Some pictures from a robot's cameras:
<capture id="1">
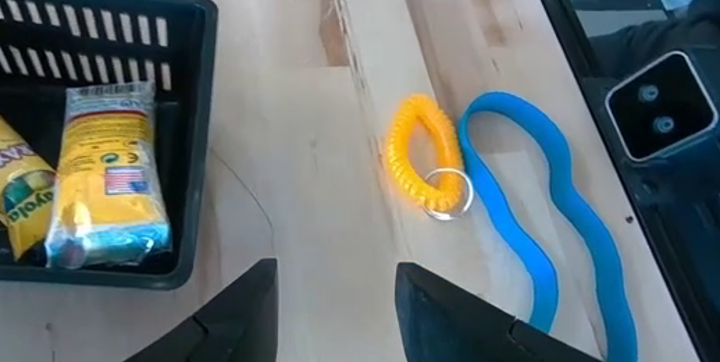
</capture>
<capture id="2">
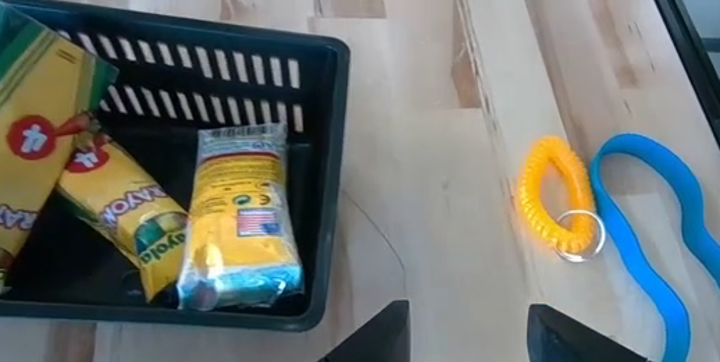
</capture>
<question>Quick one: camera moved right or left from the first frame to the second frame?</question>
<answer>left</answer>
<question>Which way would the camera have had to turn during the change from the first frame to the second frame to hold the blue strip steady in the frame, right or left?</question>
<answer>right</answer>
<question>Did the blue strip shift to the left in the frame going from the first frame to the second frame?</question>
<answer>no</answer>
